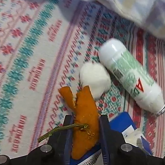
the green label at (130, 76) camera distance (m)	0.181
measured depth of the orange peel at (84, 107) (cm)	12.0
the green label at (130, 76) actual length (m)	0.054
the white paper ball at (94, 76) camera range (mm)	183
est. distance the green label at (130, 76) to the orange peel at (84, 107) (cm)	8.5
